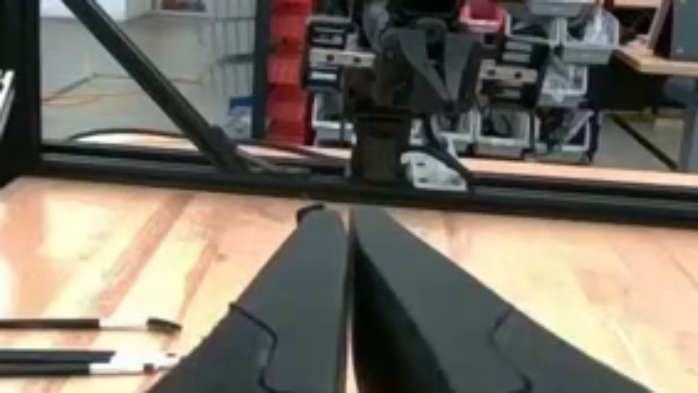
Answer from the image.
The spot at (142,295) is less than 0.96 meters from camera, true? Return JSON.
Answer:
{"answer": true}
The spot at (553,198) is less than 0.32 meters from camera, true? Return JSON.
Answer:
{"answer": false}
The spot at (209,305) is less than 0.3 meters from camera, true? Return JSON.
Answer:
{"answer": false}
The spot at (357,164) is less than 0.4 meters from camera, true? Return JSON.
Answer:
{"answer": false}
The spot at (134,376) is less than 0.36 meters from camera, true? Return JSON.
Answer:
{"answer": false}
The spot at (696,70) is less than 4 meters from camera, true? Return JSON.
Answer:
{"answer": true}
